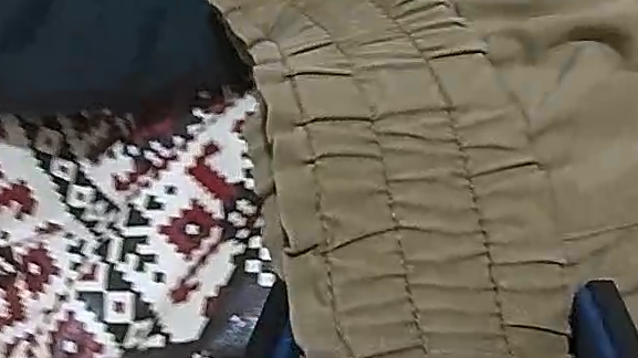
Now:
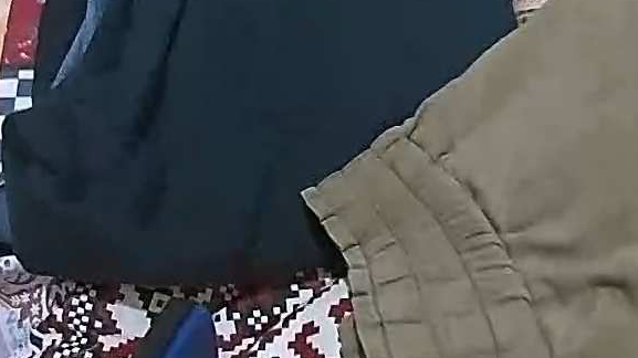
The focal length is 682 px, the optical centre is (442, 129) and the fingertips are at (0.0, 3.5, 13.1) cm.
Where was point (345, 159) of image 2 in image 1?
out of view
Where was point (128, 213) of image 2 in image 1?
[9, 30]
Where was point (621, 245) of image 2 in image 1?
out of view
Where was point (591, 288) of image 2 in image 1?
[569, 42]
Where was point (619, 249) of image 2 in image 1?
[601, 2]
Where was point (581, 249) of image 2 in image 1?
[549, 5]
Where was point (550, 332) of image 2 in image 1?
[519, 96]
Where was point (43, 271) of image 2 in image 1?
out of view
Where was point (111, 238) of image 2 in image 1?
out of view
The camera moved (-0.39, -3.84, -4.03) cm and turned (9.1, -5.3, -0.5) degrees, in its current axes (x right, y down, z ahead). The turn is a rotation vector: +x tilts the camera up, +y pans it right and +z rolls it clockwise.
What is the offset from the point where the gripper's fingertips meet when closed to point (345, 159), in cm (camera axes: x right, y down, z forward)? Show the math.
Same point in image 1: out of view, so can't triangulate
Depth: about 29.4 cm
Right of the camera = (x - centre x) * depth / focal length = (345 - 442) * 29.4 / 682 = -4.2 cm
Down from the camera = (y - centre y) * depth / focal length = (159 - 129) * 29.4 / 682 = 1.3 cm
Offset = (right, down, depth) - fingertips = (-4.2, 1.3, 29.4) - (0.0, 3.5, 13.1) = (-4.2, -2.2, 16.3) cm
Between the fingers? no
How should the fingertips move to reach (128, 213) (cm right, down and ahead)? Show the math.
Same point in image 1: (9, 30)
Lens distortion: too large to triangulate
Depth: about 26.4 cm
Right of the camera: about -13.2 cm
Down from the camera: about 3.5 cm
Offset = (right, down, depth) - fingertips = (-13.2, 3.5, 26.4) - (0.0, 3.5, 13.1) = (-13.2, 0.0, 13.3) cm
Between the fingers? no
